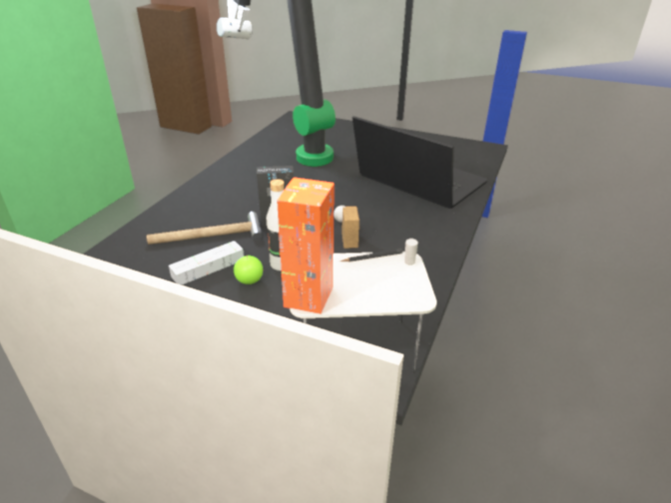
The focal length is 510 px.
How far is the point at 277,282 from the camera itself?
124.5 cm

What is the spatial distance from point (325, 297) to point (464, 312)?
1416 millimetres

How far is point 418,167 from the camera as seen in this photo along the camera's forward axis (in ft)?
4.963

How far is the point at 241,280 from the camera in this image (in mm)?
1216

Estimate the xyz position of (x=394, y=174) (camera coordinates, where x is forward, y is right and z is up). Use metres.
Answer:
(1.602, 0.185, 0.241)

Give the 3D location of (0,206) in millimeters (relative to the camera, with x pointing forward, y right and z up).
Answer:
(2342, -1549, 210)

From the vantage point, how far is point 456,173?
5.609ft

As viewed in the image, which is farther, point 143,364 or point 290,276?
point 143,364

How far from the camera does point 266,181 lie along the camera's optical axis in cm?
136.3

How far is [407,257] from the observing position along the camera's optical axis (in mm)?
1000

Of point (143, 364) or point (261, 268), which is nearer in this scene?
point (143, 364)

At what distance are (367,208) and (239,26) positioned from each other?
943 mm

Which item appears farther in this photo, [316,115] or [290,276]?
[316,115]

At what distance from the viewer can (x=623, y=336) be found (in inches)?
81.71

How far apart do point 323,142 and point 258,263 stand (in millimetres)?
693

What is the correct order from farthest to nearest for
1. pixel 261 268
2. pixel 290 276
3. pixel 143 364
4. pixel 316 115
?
pixel 316 115
pixel 261 268
pixel 143 364
pixel 290 276

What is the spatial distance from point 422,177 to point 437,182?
5.1 centimetres

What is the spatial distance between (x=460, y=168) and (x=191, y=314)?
1.221 meters

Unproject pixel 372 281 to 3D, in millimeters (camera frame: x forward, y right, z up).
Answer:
(965, 70, -57)

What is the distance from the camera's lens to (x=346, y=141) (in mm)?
1954

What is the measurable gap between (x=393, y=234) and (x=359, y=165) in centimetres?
36.1

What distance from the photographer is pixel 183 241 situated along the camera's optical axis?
1.391m

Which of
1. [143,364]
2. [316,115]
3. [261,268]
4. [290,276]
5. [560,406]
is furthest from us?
[560,406]
